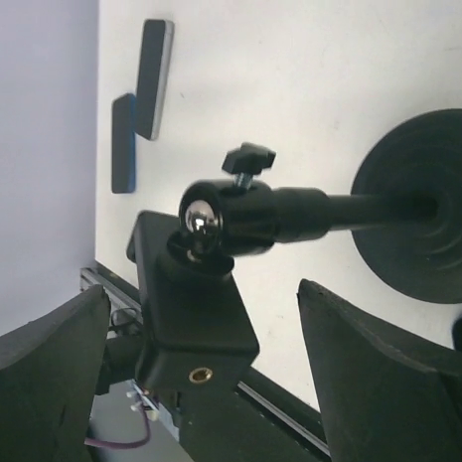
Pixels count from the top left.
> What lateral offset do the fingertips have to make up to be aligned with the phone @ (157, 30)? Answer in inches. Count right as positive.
-2.4
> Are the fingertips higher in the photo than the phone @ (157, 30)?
no
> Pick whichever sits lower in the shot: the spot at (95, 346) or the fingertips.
the spot at (95, 346)
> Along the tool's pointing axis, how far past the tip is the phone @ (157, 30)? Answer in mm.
421
